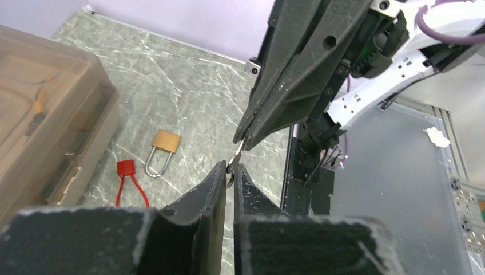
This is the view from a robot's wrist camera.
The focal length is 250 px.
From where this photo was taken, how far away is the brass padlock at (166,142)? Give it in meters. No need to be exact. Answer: 0.58
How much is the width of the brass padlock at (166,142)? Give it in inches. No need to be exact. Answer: 2
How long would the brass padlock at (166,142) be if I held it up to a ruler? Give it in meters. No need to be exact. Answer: 0.11
